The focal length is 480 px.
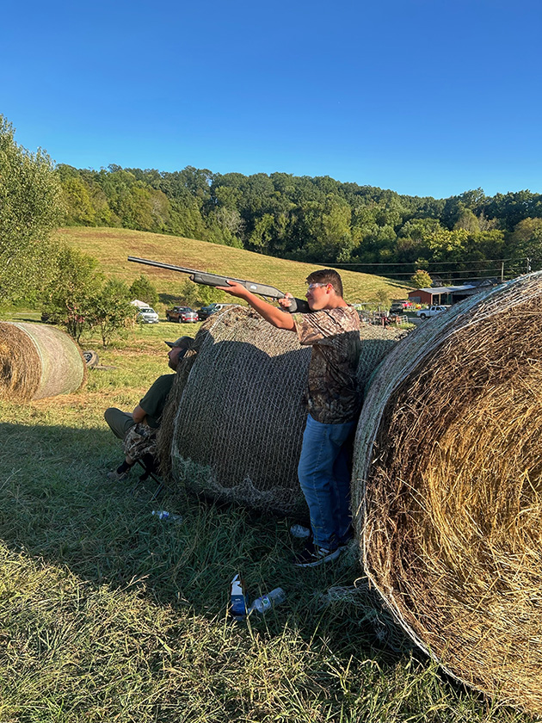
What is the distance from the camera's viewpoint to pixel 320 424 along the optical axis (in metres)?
3.53

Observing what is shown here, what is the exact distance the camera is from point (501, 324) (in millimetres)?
2387

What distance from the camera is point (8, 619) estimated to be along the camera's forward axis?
10.0 ft

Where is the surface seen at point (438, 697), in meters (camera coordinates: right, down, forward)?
(0.88, 1.76, 2.50)

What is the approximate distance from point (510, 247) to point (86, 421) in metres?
78.7

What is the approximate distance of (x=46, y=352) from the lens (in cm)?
980

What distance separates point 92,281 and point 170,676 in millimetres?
16143

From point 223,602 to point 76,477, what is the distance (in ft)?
8.85

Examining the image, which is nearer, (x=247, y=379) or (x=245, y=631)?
(x=245, y=631)

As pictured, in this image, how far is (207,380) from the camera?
4.46 metres

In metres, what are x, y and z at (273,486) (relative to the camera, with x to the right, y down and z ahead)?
(0.02, 1.11, 4.22)

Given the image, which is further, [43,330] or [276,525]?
[43,330]

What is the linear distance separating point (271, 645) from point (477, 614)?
119 centimetres

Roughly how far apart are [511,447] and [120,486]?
388cm

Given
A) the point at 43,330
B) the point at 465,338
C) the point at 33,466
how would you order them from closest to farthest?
the point at 465,338 < the point at 33,466 < the point at 43,330

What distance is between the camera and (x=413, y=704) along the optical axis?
247cm

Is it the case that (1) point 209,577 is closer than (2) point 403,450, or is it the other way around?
(2) point 403,450

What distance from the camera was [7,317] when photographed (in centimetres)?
2639

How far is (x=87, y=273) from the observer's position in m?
16.9

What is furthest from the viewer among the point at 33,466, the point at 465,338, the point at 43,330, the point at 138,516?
the point at 43,330

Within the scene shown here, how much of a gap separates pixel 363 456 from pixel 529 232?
279 ft

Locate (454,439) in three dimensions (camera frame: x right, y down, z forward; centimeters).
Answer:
(101, 43, 262)

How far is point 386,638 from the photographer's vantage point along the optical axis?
114 inches
